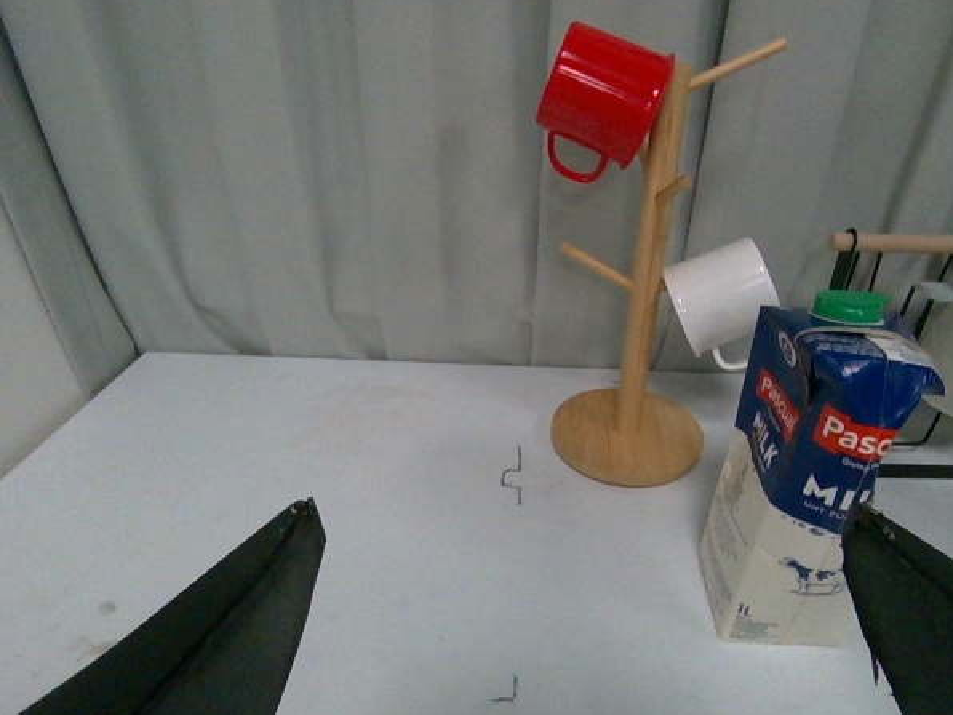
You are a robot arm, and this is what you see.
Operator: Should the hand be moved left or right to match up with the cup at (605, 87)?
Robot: right
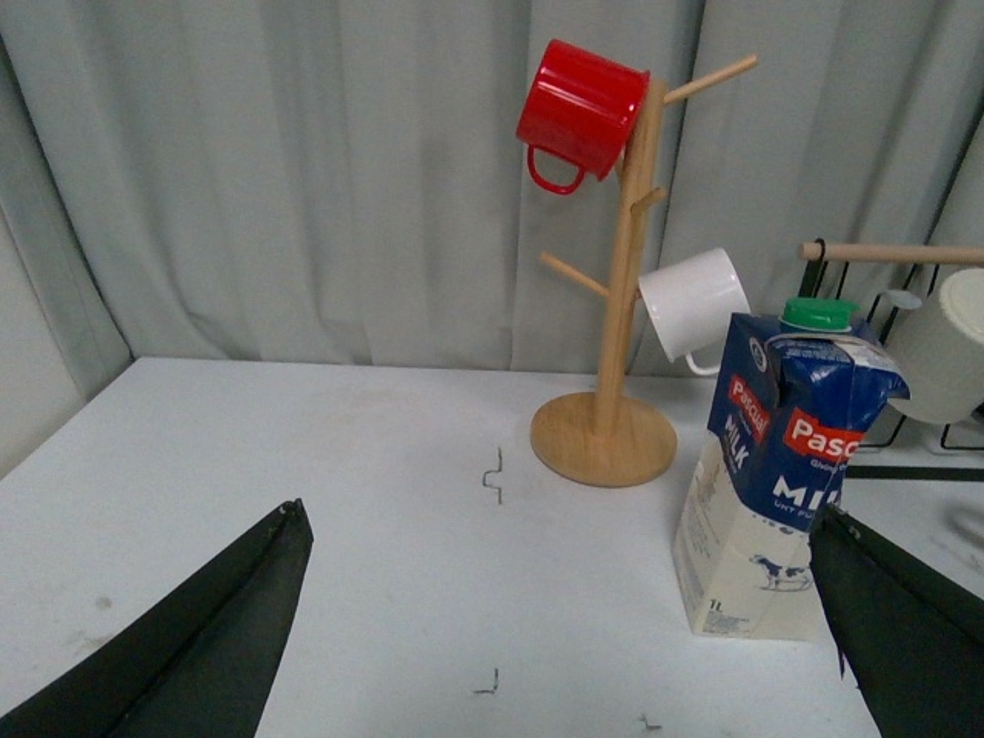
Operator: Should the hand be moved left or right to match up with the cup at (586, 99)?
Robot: right
